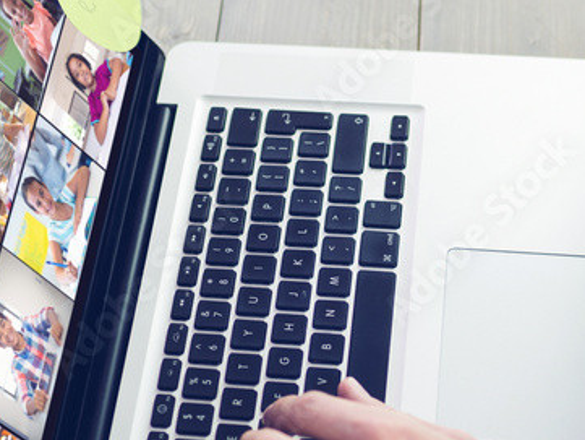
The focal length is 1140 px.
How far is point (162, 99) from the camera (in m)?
0.687
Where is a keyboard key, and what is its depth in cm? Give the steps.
Location: (371, 330)
Edges: (371, 395), (375, 270)
Size in pixels = sqrt((375 - 371)^2 + (395 - 270)^2) = 125 px
Actual size ≈ 6.7 cm
Distance from the camera = focal length * actual size / size in pixels = 1140 * 6.7 / 125 = 61.1 cm
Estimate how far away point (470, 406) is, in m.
0.591
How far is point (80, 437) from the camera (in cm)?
57.8
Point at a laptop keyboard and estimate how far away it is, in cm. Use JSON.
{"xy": [261, 322], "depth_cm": 61.6}
